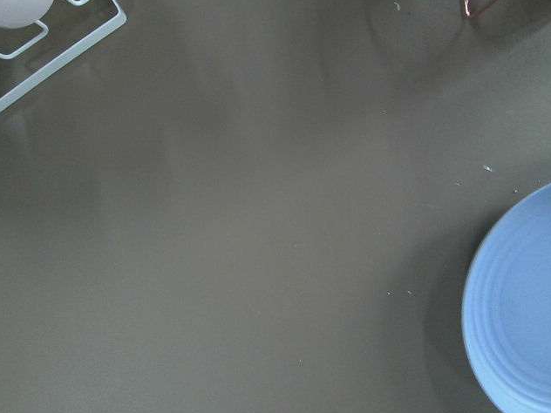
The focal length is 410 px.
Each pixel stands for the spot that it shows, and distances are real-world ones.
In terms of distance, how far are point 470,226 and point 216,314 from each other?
232mm

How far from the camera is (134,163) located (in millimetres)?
344

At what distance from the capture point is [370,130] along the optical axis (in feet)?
1.13

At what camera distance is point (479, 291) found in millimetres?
340

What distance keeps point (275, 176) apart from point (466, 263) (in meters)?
0.18

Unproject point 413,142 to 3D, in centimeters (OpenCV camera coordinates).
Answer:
(11.7, -5.4, 34.5)

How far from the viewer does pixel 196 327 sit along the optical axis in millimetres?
351

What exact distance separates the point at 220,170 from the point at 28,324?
21.4 cm

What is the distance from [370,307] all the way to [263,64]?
8.89 inches

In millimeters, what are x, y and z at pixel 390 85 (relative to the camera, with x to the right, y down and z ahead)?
(97, -102, 342)

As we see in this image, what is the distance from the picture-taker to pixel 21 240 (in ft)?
1.14

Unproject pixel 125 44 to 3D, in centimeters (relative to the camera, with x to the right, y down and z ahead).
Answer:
(-12.5, -13.6, 33.9)

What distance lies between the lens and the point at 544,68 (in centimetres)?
34.2

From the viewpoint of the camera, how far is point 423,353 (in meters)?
0.35

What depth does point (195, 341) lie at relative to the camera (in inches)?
13.83

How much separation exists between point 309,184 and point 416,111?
0.11m

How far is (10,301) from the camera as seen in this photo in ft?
1.14

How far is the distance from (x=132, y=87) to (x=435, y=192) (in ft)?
0.89
